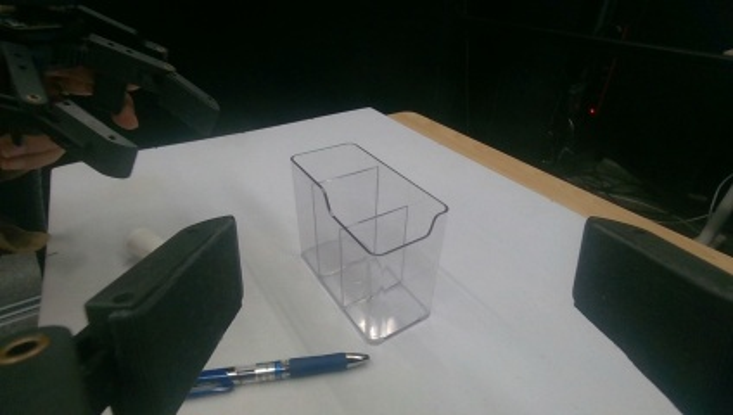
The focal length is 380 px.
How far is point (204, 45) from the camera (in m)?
0.859
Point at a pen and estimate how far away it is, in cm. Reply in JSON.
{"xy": [216, 381], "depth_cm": 24.0}
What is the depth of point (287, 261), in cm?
35.2
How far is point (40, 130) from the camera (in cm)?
18.6
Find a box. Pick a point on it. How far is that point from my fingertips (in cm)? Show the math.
Where the fingertips would meet: at (396, 229), depth ~ 11.2 cm
Box: at (356, 265), depth ~ 24.9 cm
Forward = object depth - fingertip depth = 24.9 - 11.2 = 13.7 cm
Right of the fingertips ~ -1.5 cm
Down from the fingertips ~ 3.2 cm
Distance = sqrt(forward**2 + right**2 + down**2) = sqrt(13.7**2 + (-1.5)**2 + 3.2**2) = 14.1 cm
